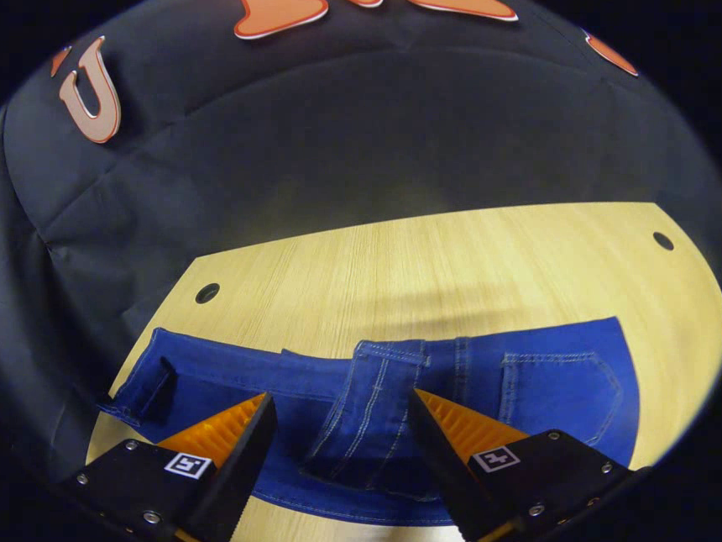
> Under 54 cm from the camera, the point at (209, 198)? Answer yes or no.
yes
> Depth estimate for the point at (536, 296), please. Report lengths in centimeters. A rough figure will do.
27 cm
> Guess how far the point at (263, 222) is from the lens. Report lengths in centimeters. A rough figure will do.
48 cm
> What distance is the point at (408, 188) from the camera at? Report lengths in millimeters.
402 mm
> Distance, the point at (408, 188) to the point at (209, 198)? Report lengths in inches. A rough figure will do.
14 in
